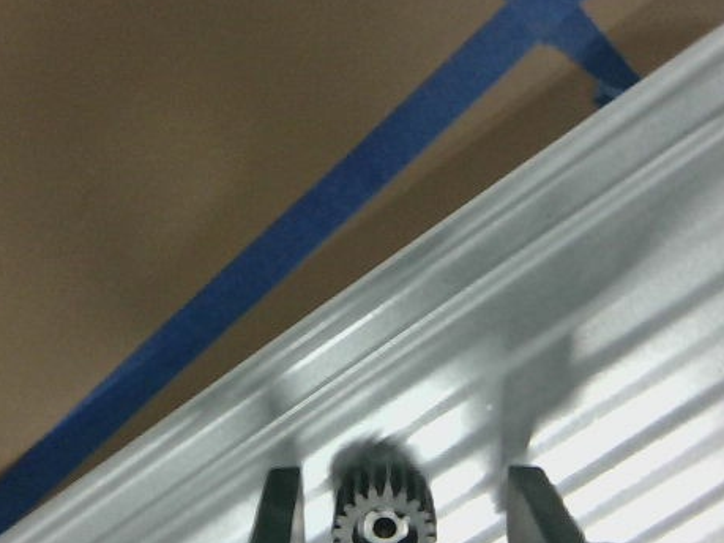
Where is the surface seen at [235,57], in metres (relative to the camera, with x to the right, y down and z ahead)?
(-0.025, -0.043, 0.145)

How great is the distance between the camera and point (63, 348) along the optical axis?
0.519 ft

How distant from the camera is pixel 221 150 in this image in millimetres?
149

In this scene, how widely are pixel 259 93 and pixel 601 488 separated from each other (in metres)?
0.112

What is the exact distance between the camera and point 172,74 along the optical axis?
0.146 meters

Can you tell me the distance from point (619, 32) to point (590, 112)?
16 millimetres

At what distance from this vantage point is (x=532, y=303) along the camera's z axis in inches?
6.07

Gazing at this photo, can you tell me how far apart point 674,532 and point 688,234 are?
6.7 cm

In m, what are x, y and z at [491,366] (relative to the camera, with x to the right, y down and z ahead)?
(0.027, 0.020, 0.157)

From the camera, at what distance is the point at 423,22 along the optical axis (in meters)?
0.143

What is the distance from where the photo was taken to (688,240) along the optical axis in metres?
0.151

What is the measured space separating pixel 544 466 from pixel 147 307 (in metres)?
0.093

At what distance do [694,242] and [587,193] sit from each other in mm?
25

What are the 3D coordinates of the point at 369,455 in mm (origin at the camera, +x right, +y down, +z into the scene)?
(2, 40, 162)

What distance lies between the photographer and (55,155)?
15.0cm

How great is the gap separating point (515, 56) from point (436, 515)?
3.94 inches

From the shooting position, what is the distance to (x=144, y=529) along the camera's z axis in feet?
0.546

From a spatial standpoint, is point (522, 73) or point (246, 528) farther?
point (246, 528)

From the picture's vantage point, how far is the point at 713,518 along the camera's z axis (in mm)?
164

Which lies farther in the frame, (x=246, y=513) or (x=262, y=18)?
(x=246, y=513)
